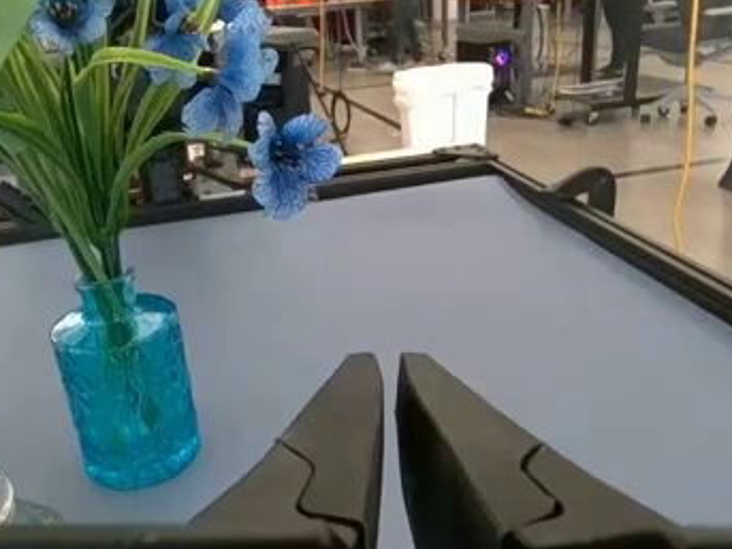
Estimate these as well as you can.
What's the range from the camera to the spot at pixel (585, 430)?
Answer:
38.3 centimetres
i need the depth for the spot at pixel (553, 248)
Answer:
60.7 centimetres
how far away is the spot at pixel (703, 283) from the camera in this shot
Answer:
51.0 centimetres
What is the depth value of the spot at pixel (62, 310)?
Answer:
53.7 centimetres
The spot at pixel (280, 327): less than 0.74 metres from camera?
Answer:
yes
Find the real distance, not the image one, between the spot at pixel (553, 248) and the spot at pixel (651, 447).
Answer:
26.3 centimetres
